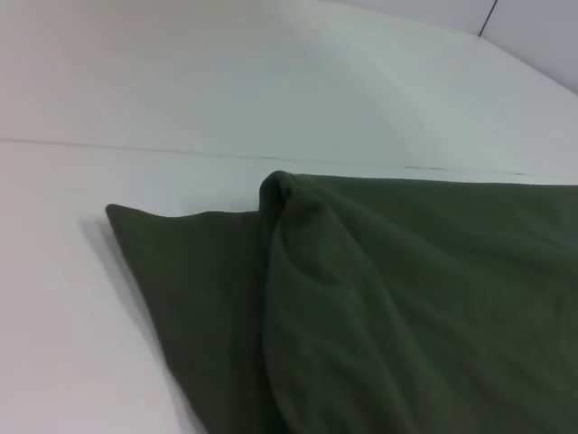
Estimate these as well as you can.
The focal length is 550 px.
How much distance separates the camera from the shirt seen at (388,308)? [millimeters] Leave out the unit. 306
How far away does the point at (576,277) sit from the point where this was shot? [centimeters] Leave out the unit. 39.9
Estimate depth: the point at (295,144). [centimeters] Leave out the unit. 47.4
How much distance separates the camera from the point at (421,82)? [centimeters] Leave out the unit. 75.7
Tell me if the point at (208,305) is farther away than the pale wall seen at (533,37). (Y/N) N.
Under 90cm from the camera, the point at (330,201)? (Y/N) Y.
